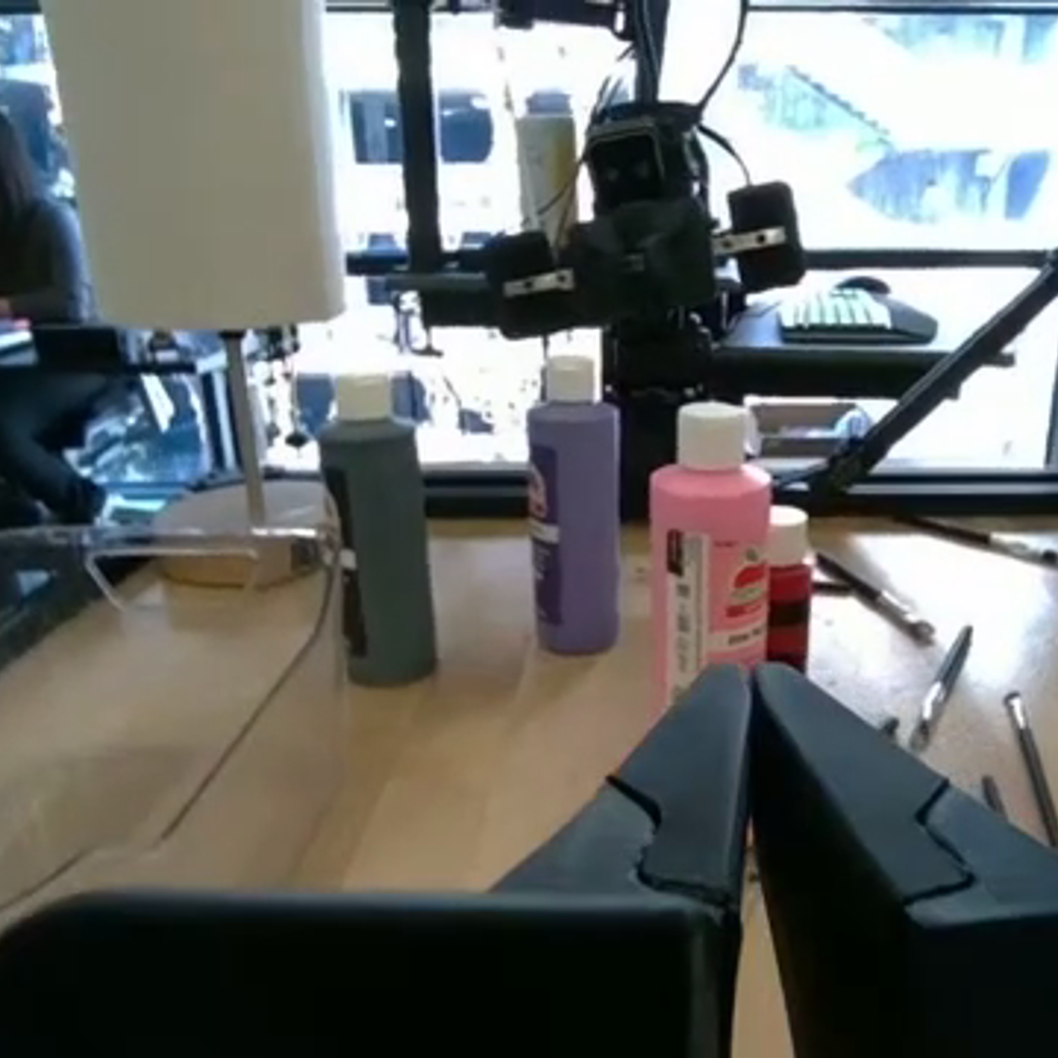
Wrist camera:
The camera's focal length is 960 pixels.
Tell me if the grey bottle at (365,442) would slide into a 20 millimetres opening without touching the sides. No
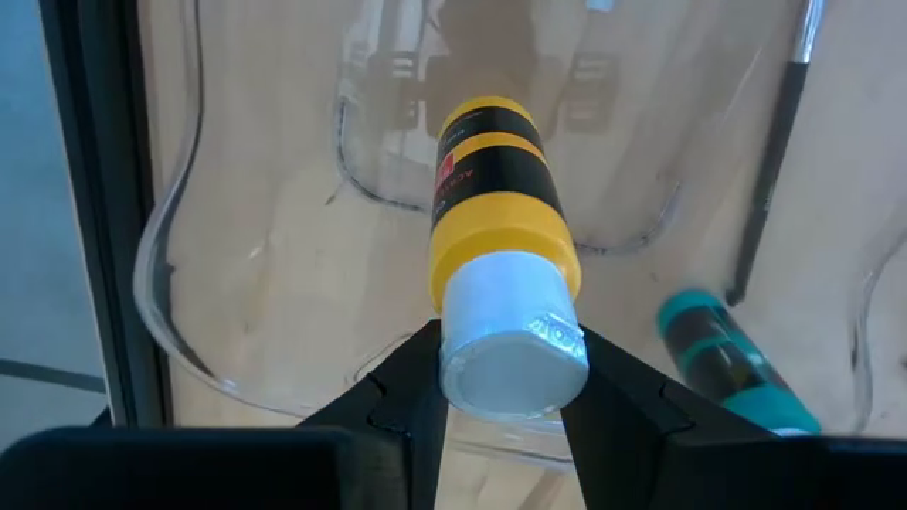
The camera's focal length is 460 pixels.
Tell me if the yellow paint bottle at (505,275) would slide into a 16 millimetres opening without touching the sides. No
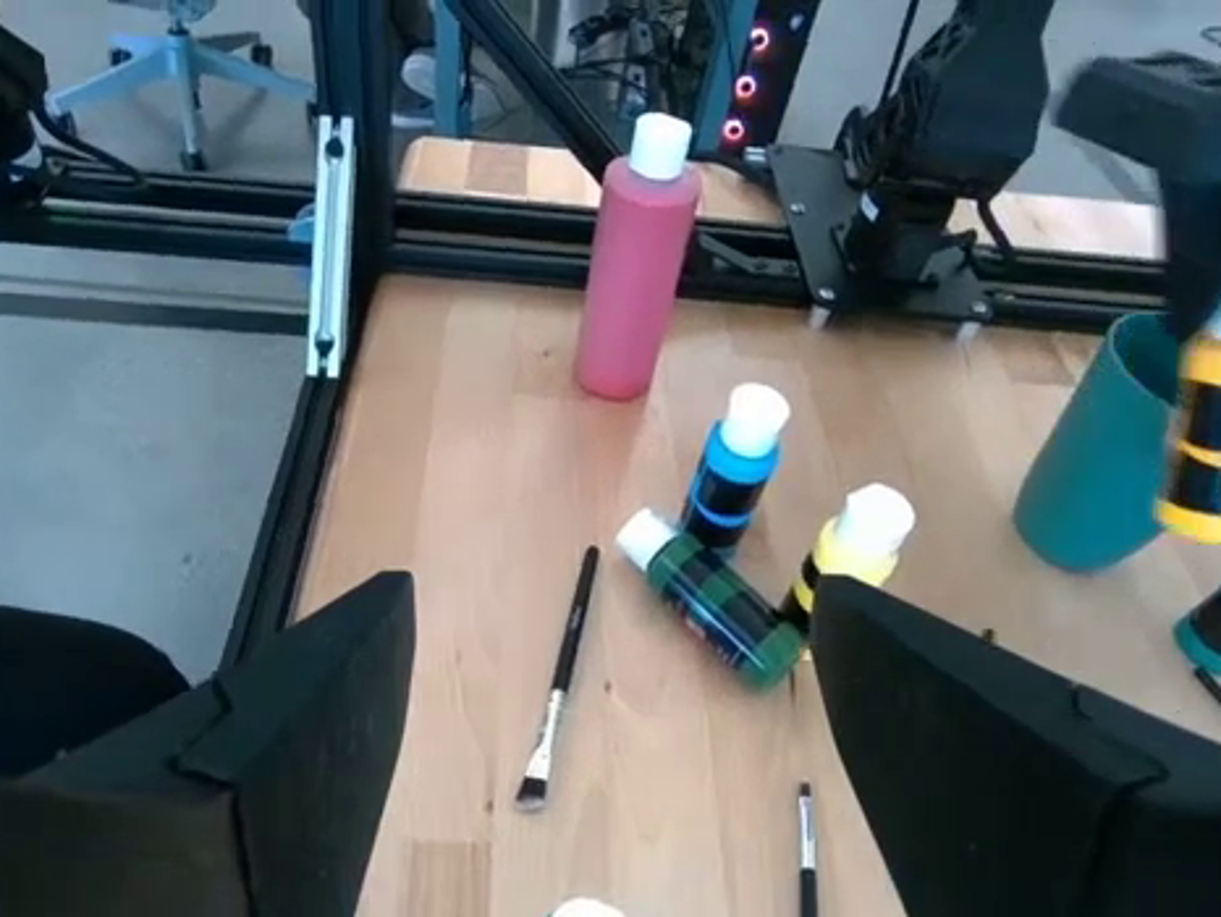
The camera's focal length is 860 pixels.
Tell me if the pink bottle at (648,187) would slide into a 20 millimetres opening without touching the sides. No
